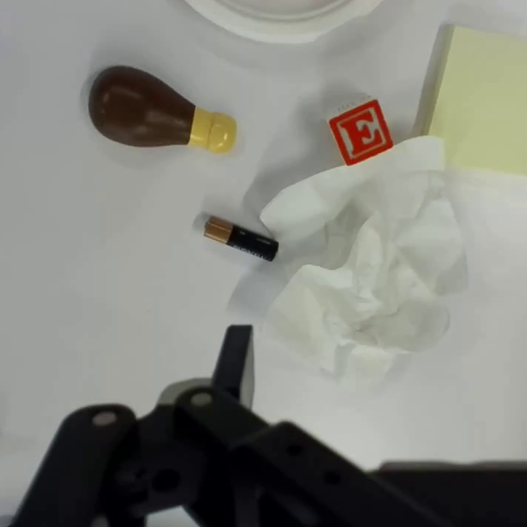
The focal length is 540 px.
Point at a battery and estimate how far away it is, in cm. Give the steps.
Pixel: (241, 239)
Edge pixels: (203, 224), (277, 252)
Apparent size = sqrt((277 - 203)^2 + (252 - 224)^2) = 79 px
True size: about 5.0 cm
Distance = focal length * true size / apparent size = 540 * 5.0 / 79 = 34.2 cm
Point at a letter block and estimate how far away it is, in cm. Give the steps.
Pixel: (361, 133)
Edge pixels: (351, 107), (371, 157)
Apparent size = sqrt((371 - 351)^2 + (157 - 107)^2) = 54 px
True size: about 3.0 cm
Distance = focal length * true size / apparent size = 540 * 3.0 / 54 = 30.0 cm
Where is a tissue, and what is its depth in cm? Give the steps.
Pixel: (373, 260)
Edge pixels: (284, 286), (465, 246)
Apparent size = sqrt((465 - 284)^2 + (286 - 246)^2) = 185 px
True size: about 12.4 cm
Distance = focal length * true size / apparent size = 540 * 12.4 / 185 = 36.2 cm
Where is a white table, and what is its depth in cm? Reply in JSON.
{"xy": [82, 312], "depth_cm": 37.1}
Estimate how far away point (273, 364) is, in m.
0.401
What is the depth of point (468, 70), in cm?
31.3
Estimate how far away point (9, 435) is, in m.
0.408
